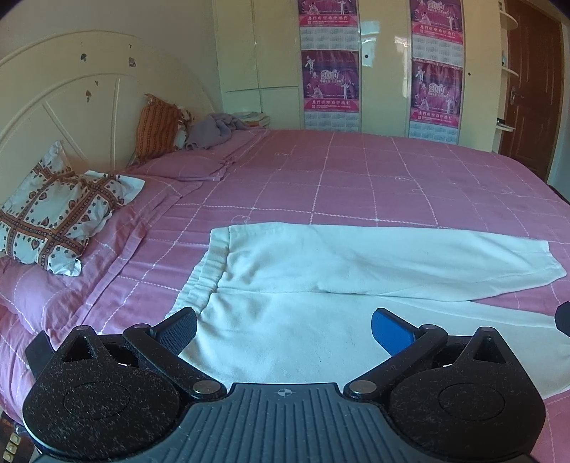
Along the camera's viewing axis, how much farther is point [306, 93] than point [62, 259]?
(A) 29 cm
(B) 120 cm
(C) 75 cm
(D) 46 cm

B

